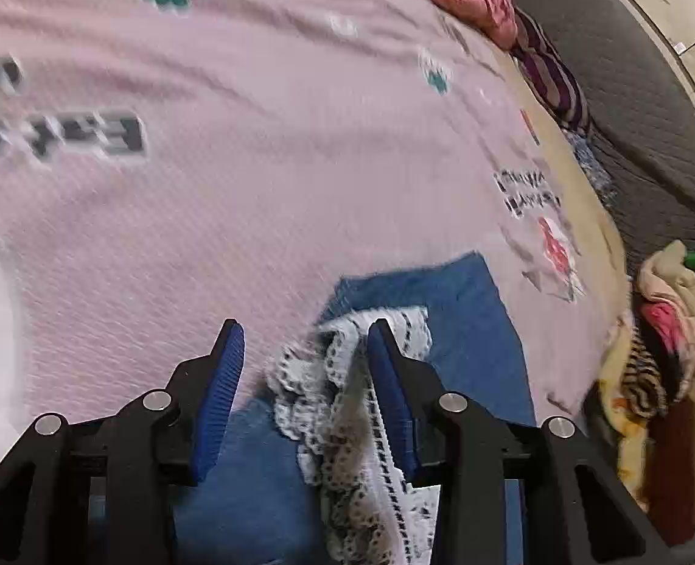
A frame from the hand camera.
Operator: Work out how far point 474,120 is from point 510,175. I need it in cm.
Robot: 7.7 centimetres.
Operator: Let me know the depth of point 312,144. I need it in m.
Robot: 0.204 metres.
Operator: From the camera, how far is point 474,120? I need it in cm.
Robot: 39.7 centimetres.
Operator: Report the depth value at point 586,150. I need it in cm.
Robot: 108.8 centimetres.
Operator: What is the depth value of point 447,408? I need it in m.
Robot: 0.078 metres.
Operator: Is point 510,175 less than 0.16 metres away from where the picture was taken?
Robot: No.
